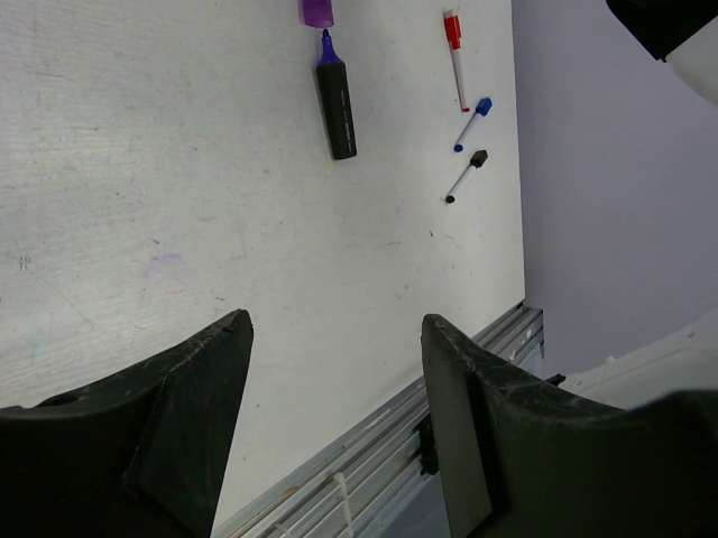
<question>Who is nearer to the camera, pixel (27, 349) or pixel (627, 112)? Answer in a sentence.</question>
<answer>It's pixel (27, 349).</answer>
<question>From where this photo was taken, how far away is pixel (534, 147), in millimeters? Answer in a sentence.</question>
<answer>I'd say 692 mm.</answer>
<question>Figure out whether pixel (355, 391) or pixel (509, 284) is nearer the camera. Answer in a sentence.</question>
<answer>The nearer one is pixel (355, 391).</answer>
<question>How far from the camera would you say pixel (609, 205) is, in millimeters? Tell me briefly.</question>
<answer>649 mm from the camera.</answer>
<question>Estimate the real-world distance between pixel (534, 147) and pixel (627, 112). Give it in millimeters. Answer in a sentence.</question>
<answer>I get 130 mm.</answer>
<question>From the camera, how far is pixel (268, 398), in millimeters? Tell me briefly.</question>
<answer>330 mm or so.</answer>
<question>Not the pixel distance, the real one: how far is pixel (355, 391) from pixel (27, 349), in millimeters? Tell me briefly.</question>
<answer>Close to 262 mm.</answer>
